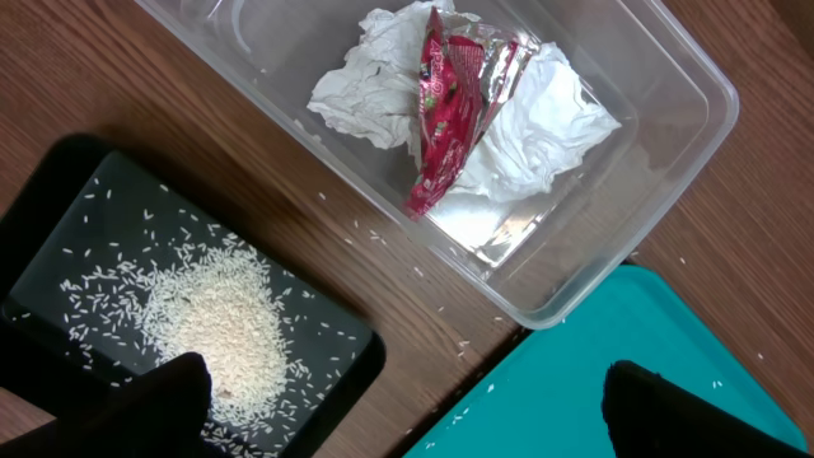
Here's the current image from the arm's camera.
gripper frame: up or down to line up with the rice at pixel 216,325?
down
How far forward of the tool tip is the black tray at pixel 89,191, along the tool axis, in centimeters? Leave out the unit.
21.6
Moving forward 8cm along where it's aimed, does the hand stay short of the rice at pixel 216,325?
Yes
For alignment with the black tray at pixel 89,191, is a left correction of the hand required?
Yes
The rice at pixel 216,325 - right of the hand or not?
No
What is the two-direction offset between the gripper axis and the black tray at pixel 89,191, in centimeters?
left: 23.8 / down: 3.7
